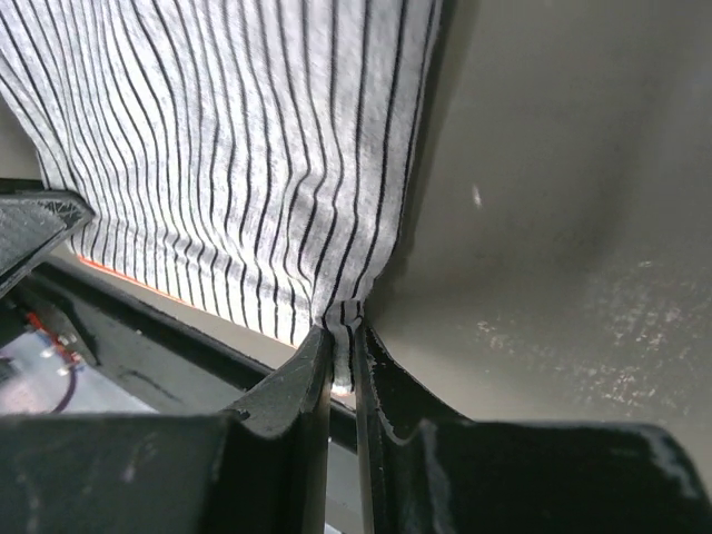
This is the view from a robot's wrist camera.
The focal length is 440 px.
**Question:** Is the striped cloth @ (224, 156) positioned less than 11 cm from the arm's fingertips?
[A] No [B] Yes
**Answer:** B

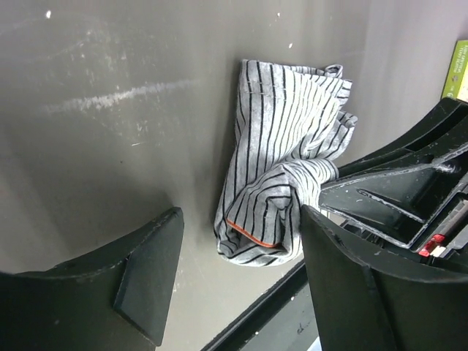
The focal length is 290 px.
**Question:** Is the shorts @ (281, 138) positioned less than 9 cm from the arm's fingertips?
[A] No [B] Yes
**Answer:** B

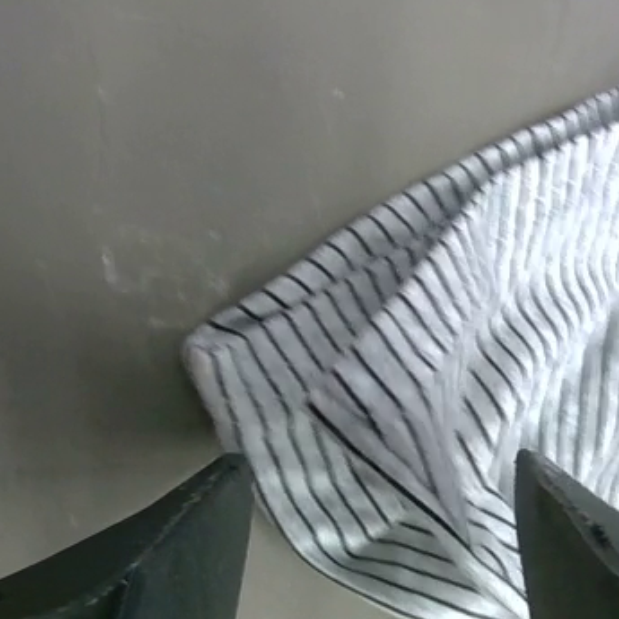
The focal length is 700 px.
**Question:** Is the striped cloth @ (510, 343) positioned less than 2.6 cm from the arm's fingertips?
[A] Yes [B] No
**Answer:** B

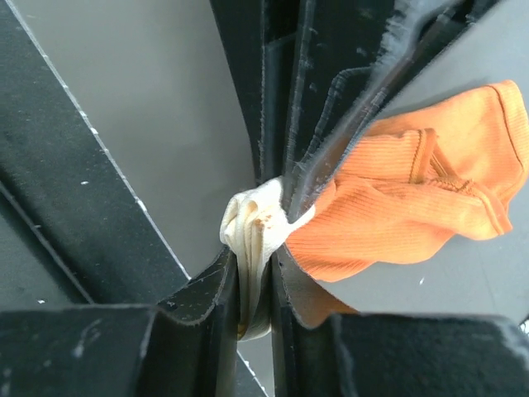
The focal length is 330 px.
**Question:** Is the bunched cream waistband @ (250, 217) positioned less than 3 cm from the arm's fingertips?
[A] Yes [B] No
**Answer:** B

